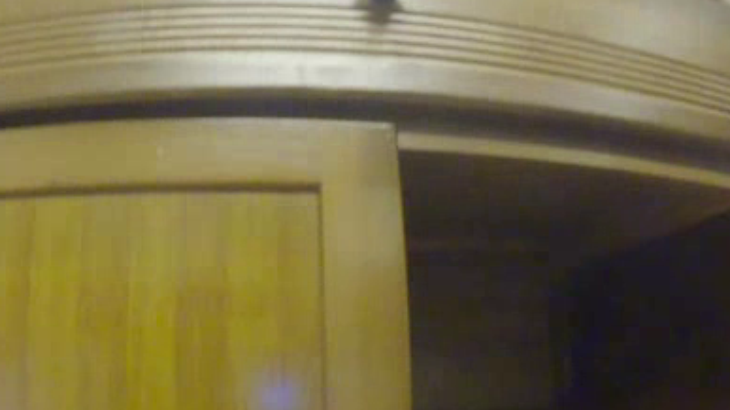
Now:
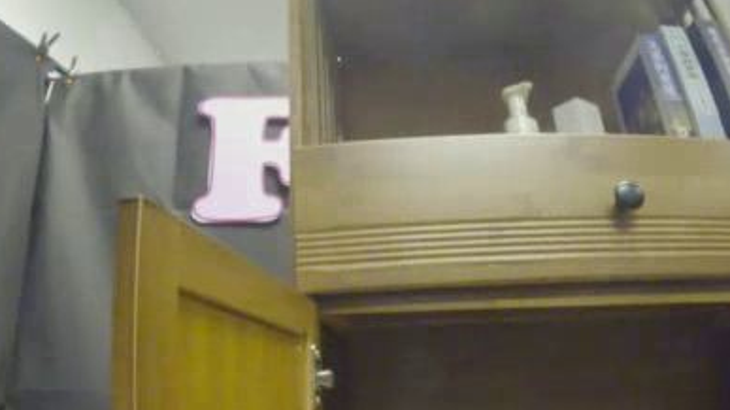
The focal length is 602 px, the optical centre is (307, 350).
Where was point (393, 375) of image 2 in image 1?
hidden
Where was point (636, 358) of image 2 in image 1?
[428, 302]
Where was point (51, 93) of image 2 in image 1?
out of view
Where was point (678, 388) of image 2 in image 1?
[491, 348]
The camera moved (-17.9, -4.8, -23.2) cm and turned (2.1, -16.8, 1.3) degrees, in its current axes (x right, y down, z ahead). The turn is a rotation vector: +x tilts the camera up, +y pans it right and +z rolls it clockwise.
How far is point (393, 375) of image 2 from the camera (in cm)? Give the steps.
Match in image 1: hidden, so can't triangulate
Depth by eye ≈ 80.4 cm
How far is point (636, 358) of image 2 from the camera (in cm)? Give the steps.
Match in image 1: (428, 302)
Lens distortion: too large to triangulate
Depth by eye ≈ 75.6 cm
